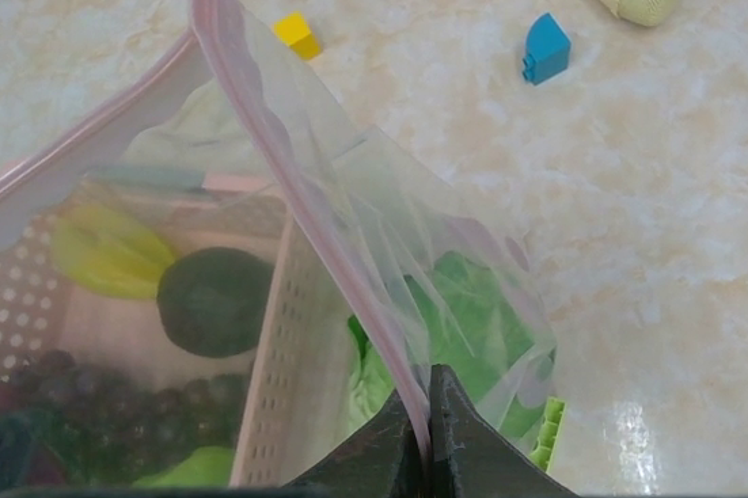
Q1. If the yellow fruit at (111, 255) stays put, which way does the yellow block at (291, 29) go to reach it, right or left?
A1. left

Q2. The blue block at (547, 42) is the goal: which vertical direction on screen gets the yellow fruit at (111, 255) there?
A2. up

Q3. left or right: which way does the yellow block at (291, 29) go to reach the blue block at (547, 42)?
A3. right

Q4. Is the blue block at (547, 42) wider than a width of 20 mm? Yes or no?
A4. yes

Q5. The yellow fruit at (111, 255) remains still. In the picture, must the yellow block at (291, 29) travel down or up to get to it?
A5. down

